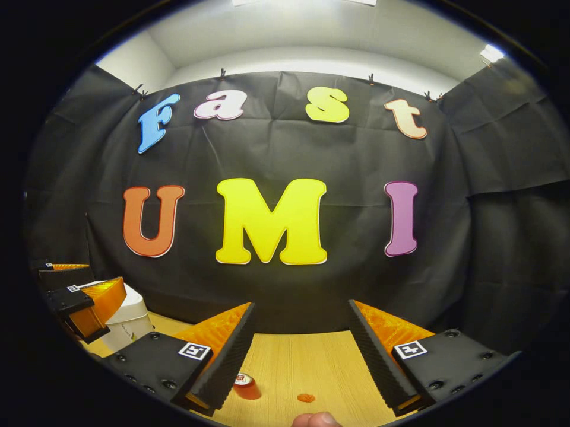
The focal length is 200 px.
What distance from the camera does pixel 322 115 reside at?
66.5cm

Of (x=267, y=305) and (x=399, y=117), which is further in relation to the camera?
(x=399, y=117)

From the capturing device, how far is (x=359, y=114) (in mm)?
678

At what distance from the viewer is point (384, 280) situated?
0.577 meters

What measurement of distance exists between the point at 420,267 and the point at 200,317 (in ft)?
2.866

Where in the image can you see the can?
(245,385)

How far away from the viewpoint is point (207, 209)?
0.584m

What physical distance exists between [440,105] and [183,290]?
1.702 metres

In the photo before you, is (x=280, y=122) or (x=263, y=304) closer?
(x=263, y=304)

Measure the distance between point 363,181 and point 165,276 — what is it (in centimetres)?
80.3

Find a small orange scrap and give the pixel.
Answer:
(306, 398)

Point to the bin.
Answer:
(127, 323)

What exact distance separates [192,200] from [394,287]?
2.639 feet

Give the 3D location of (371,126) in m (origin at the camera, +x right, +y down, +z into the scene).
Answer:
(0.356, -0.430, 0.672)

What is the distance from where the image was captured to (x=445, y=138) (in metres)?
0.652

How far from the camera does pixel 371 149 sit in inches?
25.50

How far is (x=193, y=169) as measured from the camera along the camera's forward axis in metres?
0.606

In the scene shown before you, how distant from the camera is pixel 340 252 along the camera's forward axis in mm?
576

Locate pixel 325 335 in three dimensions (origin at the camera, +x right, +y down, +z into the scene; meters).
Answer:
(0.140, 0.528, 0.575)
